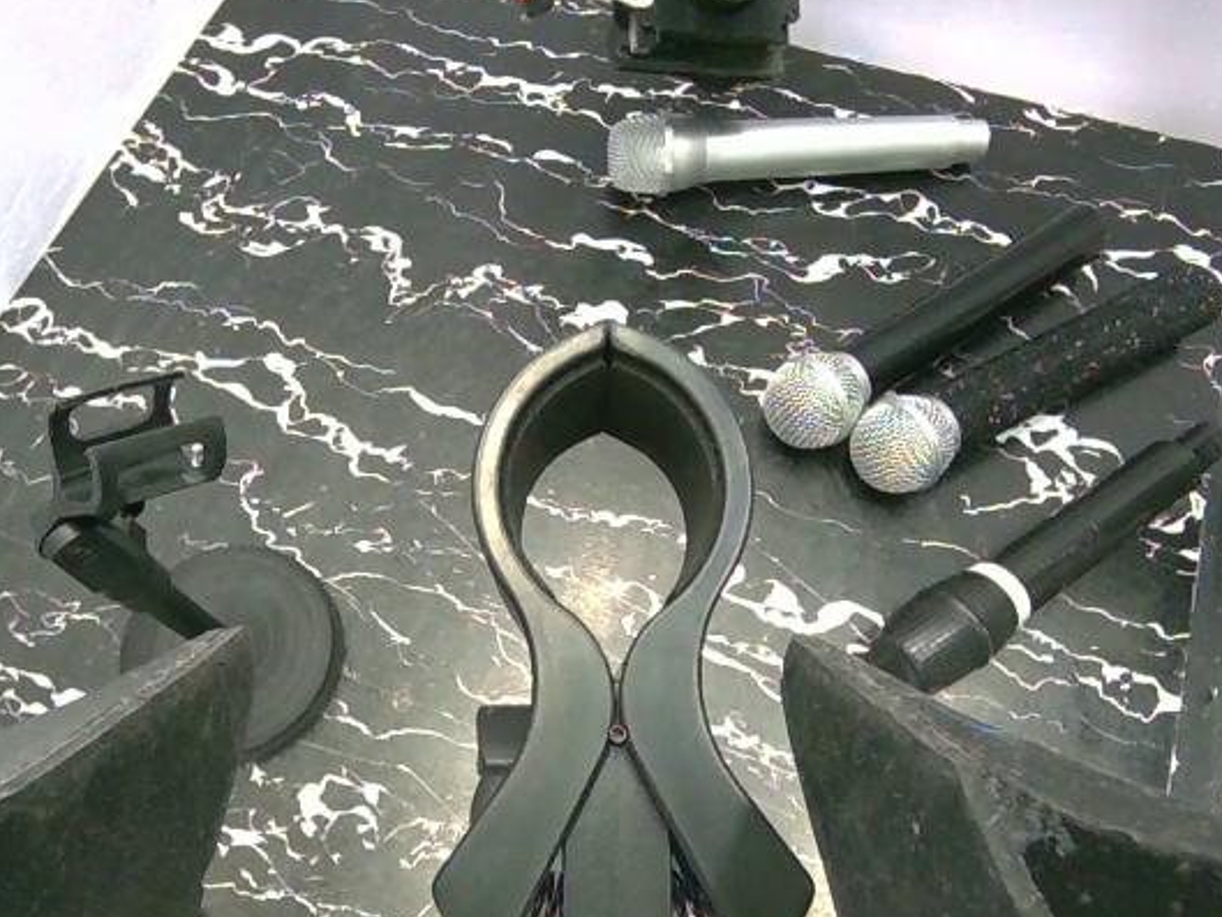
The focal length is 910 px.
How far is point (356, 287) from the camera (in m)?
0.559
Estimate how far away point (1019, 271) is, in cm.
50.8
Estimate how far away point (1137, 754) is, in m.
0.439
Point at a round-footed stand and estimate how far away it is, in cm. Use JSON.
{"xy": [259, 590], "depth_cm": 46.6}
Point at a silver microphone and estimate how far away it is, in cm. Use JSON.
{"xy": [661, 155], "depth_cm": 53.2}
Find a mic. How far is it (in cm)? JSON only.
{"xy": [814, 398], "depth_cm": 46.5}
